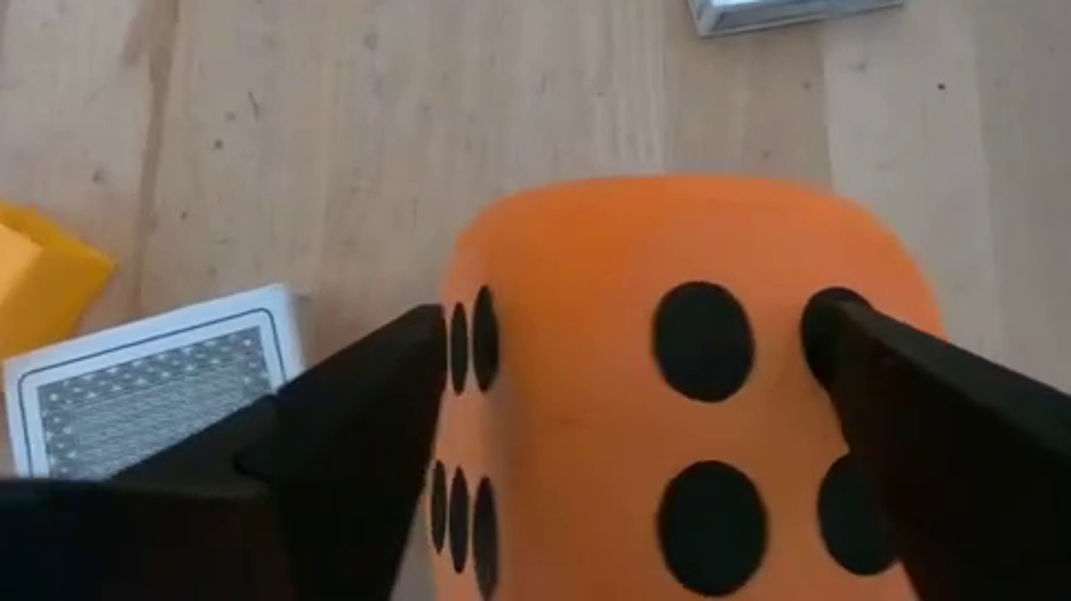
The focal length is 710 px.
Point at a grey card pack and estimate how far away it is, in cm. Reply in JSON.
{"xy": [122, 390], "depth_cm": 16.1}
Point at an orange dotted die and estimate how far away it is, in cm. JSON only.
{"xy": [644, 478], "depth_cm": 10.0}
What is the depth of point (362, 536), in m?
0.07
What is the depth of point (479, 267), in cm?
12.2
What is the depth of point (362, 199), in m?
0.19
